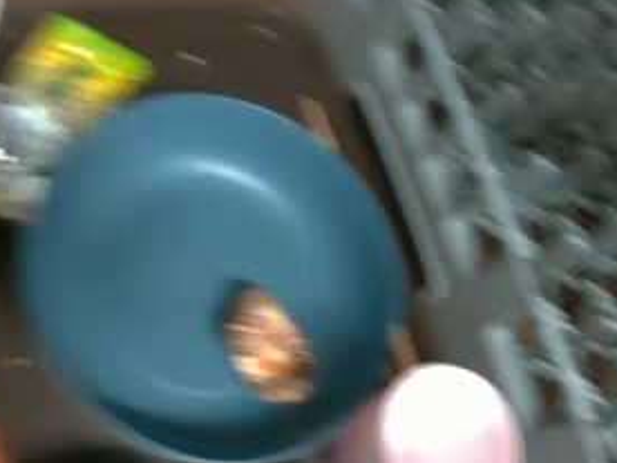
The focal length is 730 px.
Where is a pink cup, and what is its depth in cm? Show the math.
Pixel: (428, 457)
Endpoints: (349, 426), (521, 455)
Size in pixels = sqrt((521 - 349)**2 + (455 - 426)**2) = 174 px
Physical size ~ 9.0 cm
Depth = focal length * physical size / size in pixels = 730 * 9.0 / 174 = 37.8 cm
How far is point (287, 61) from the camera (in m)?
0.500
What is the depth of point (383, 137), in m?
0.475
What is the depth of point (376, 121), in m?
0.478
